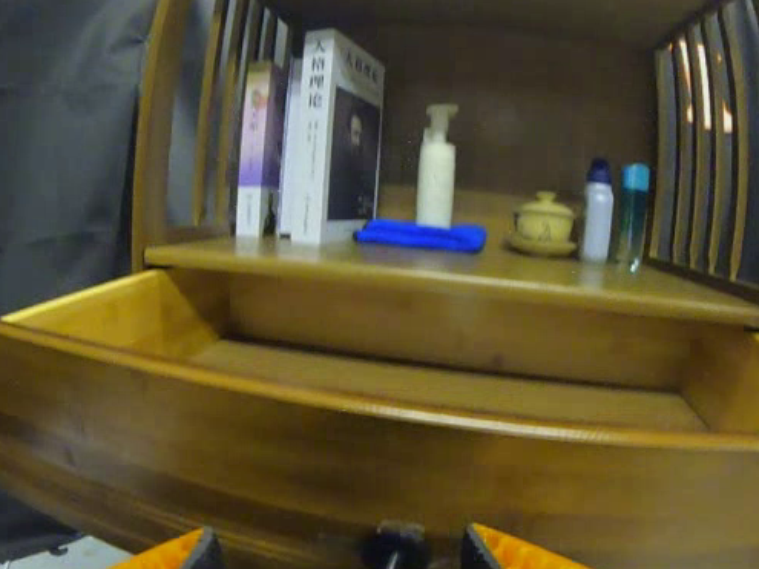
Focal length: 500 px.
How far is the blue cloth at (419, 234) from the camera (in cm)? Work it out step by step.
Actual span ~ 14.2 cm
Edge pixels: (356, 231), (487, 239)
Span in the image = sqrt((487 - 356)**2 + (239 - 231)**2) = 131 px
Depth = focal length * actual span / span in the image = 500 * 14.2 / 131 = 54.2 cm
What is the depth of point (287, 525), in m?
0.197
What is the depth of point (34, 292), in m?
0.835
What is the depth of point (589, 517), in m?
0.159
